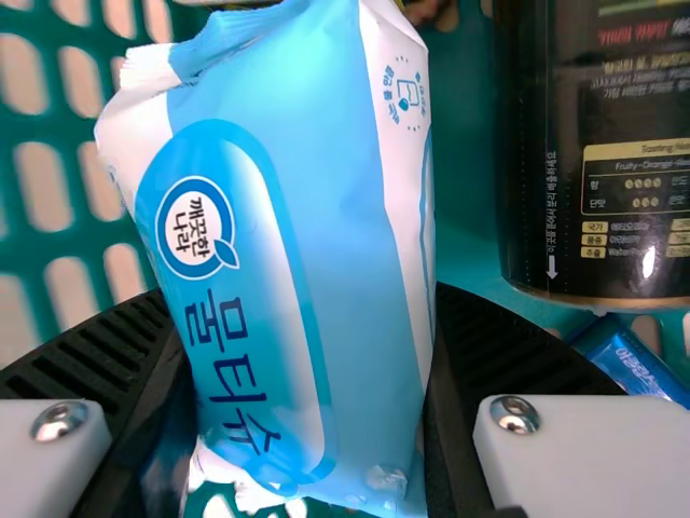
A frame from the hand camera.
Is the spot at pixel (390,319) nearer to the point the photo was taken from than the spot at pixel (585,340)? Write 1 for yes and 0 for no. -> 1
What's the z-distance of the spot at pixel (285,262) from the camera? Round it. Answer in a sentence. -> The spot at pixel (285,262) is at a depth of 8 centimetres.
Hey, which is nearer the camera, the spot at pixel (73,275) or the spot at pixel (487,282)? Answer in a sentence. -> Of the spot at pixel (487,282) and the spot at pixel (73,275), the one nearer the lens is the spot at pixel (73,275).
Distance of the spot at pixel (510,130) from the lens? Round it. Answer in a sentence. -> Looking through the camera, the spot at pixel (510,130) is about 12 centimetres away.
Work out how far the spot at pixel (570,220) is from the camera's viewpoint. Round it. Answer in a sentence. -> The camera's distance to the spot at pixel (570,220) comes out to 11 centimetres.
